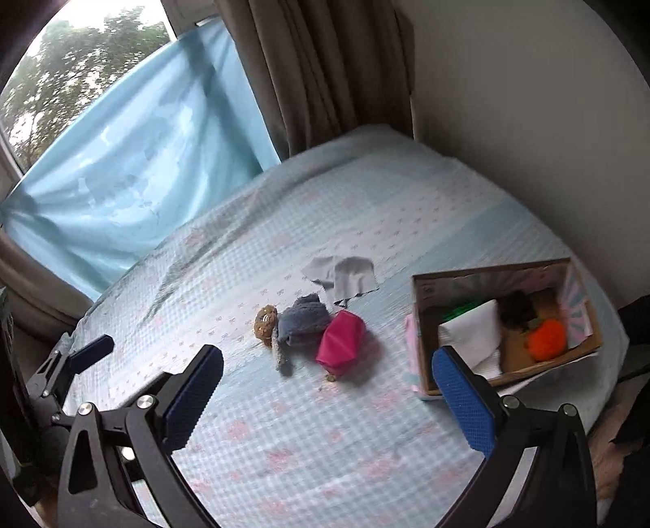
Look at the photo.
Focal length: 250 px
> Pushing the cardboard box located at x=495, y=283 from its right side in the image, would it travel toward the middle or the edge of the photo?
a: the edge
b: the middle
b
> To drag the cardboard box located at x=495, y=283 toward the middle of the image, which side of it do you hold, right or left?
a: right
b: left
b
